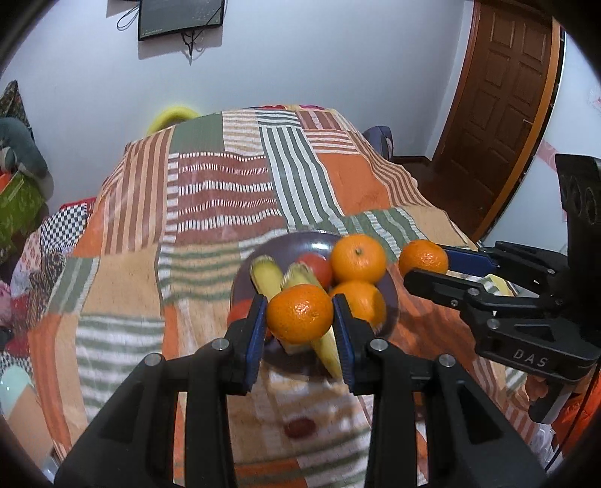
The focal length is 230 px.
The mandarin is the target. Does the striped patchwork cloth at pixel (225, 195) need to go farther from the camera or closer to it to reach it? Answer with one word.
Closer

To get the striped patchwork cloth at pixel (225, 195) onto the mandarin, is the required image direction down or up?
Down

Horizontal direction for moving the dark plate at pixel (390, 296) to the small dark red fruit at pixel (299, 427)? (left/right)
Left

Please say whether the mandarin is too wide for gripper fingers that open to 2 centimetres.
Yes

